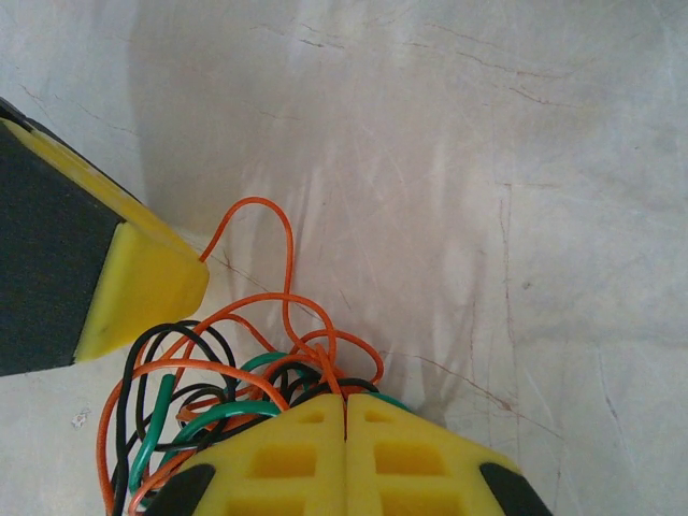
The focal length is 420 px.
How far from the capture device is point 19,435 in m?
0.178

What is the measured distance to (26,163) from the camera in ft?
0.267

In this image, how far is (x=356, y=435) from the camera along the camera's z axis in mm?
71

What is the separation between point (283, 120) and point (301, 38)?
1.13 inches

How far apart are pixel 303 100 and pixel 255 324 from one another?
0.248 ft

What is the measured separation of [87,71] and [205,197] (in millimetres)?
92

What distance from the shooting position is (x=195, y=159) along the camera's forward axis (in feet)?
0.508

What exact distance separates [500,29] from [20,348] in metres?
0.143

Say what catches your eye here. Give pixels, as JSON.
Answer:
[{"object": "cables", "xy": [248, 367]}]

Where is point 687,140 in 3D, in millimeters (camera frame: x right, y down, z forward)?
(82, -28, 98)

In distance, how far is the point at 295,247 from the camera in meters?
0.136

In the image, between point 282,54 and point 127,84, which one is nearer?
point 282,54

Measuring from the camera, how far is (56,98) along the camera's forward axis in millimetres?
190

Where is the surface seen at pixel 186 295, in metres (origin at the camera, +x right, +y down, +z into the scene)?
(-0.045, 0.010, 0.124)

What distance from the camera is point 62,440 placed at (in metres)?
0.168

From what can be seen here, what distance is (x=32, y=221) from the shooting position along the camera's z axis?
3.32 inches

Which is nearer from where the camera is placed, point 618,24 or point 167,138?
point 618,24
